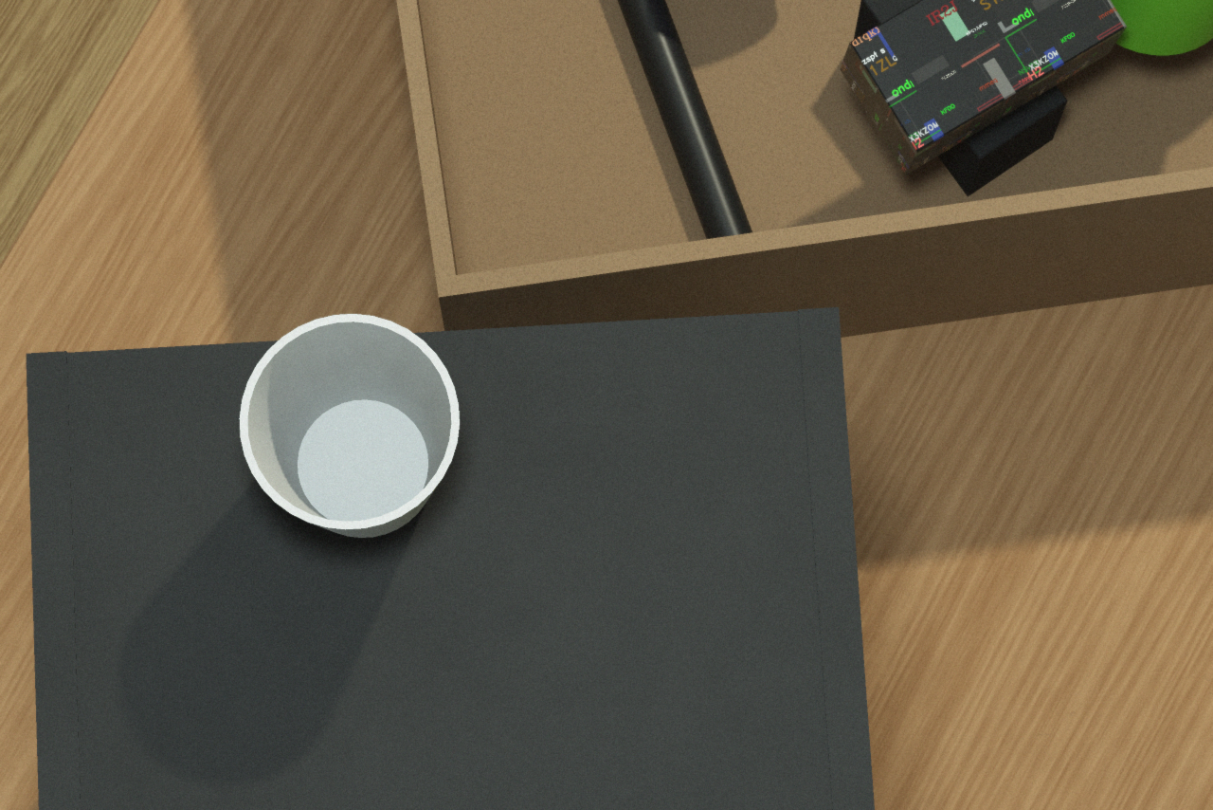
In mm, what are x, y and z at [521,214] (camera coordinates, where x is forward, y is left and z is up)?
(2223, 47, 104)

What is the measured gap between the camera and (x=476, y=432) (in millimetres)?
1579

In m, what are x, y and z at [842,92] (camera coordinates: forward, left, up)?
(2.237, -0.131, 0.172)

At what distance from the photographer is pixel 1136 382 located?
7.236 ft

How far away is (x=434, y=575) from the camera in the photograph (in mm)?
1567

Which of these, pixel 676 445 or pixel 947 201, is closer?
pixel 676 445

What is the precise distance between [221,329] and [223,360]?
63.2cm

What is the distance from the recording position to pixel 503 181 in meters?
2.23

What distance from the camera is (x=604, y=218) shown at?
2223 mm

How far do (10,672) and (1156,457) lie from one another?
0.63m

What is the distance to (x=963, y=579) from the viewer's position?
2.18 metres

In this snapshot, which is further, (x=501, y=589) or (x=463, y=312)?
(x=463, y=312)

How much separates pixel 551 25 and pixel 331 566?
0.73 m

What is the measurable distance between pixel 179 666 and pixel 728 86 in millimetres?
768

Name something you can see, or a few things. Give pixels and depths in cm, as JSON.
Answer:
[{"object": "box", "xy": [969, 65], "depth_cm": 205.0}]

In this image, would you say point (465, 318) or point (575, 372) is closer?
point (575, 372)

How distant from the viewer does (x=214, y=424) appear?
1.58 m

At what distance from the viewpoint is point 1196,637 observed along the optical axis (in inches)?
85.67
